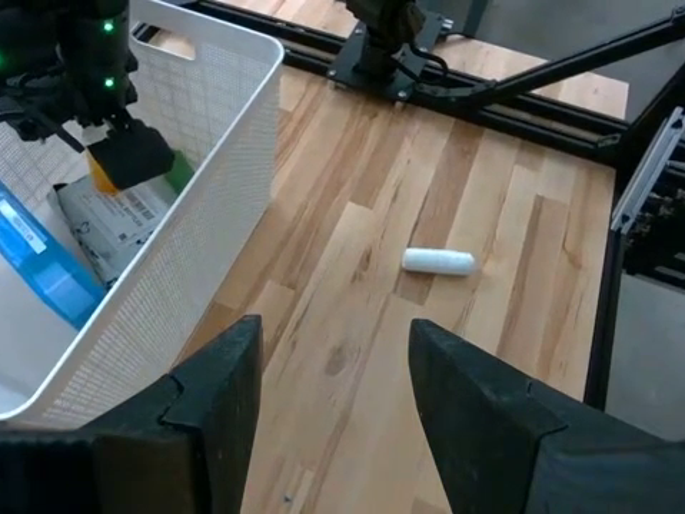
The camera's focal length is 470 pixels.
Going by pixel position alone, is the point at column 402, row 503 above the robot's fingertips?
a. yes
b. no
b
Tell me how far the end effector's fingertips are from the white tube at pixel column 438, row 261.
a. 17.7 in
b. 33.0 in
a
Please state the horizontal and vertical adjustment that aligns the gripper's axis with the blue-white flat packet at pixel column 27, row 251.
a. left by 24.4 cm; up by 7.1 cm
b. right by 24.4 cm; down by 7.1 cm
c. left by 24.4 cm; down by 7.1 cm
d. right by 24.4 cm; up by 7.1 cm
c
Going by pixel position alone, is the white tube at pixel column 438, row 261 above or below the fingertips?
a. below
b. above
b
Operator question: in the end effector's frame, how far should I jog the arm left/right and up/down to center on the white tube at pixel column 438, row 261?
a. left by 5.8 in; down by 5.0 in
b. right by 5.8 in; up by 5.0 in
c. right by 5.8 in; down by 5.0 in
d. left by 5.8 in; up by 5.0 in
c
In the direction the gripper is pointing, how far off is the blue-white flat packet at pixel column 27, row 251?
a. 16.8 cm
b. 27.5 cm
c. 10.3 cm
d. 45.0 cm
b
